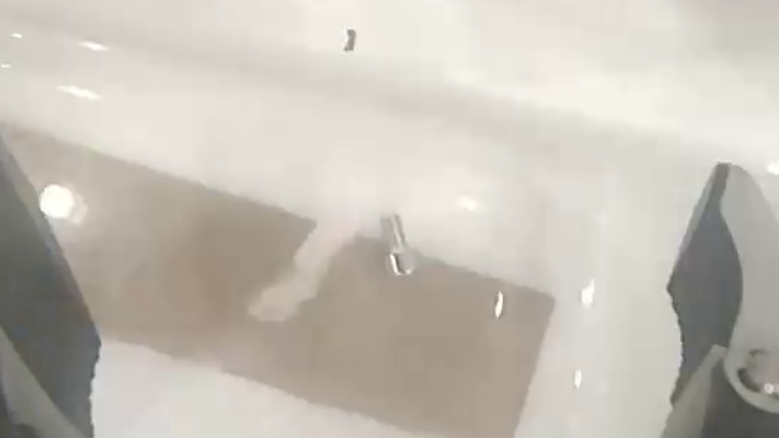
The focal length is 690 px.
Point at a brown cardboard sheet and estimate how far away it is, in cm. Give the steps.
Position in the image: (186, 269)
Opposite edges: (230, 372), (280, 210)
Apparent span = sqrt((280 - 230)**2 + (372 - 210)**2) = 170 px
Physical span ~ 5.9 cm
Distance from the camera = focal length * physical span / apparent span = 690 * 5.9 / 170 = 23.9 cm
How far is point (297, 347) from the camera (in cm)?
24.1
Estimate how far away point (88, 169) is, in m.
0.229
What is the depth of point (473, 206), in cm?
25.7
